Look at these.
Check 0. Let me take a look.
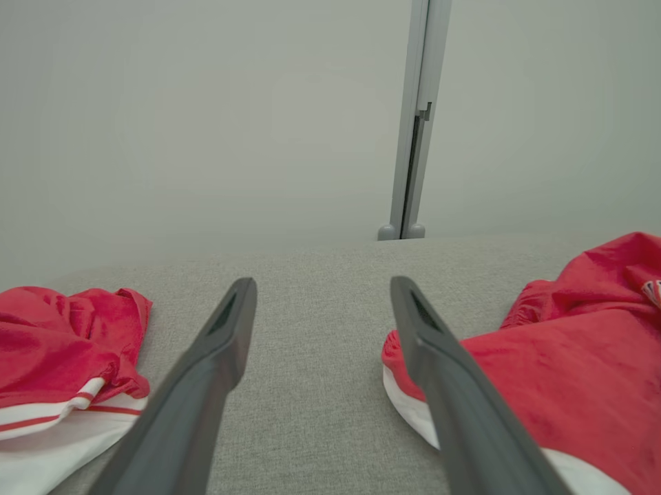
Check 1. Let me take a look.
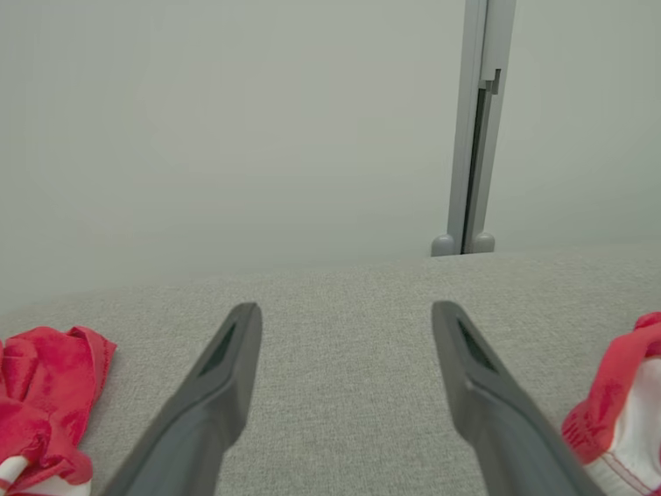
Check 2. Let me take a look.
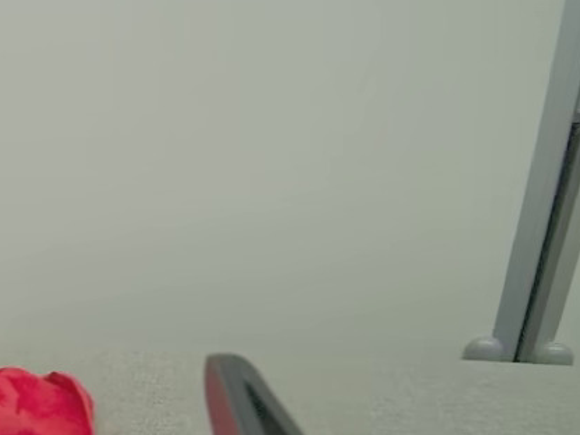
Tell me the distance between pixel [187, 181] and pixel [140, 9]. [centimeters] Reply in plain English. The Euclidean distance from pixel [187, 181] to pixel [140, 9] measures 18.8 centimeters.
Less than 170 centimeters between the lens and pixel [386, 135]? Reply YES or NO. YES
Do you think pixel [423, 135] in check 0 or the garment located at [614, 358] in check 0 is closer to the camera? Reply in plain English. Between the garment located at [614, 358] in check 0 and pixel [423, 135] in check 0, the nearer to the camera turns out to be the garment located at [614, 358] in check 0.
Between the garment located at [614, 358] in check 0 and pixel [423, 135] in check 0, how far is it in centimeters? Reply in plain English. Straight-line distance, pixel [423, 135] in check 0 to the garment located at [614, 358] in check 0: 59.9 centimeters.
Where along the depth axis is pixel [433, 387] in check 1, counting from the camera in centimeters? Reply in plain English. The camera's distance to pixel [433, 387] in check 1 comes out to 25.2 centimeters.
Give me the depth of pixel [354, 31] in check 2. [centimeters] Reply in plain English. The range from the camera to pixel [354, 31] in check 2 is 76.0 centimeters.
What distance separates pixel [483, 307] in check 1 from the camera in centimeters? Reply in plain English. Along the camera's viewing axis, pixel [483, 307] in check 1 is 32.6 centimeters out.
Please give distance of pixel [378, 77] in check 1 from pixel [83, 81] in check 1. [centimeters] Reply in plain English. As the crow flies, pixel [378, 77] in check 1 to pixel [83, 81] in check 1 is 41.0 centimeters.
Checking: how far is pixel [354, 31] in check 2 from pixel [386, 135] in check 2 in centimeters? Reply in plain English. The estimated distance from pixel [386, 135] in check 2 to pixel [354, 31] in check 2 is 11.1 centimeters.
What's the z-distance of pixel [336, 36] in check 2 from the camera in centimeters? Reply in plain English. Relative to the camera, pixel [336, 36] in check 2 sits at a depth of 75.9 centimeters.
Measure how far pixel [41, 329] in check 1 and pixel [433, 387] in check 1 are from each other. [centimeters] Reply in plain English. The vector from pixel [41, 329] in check 1 to pixel [433, 387] in check 1 has a length of 27.8 centimeters.
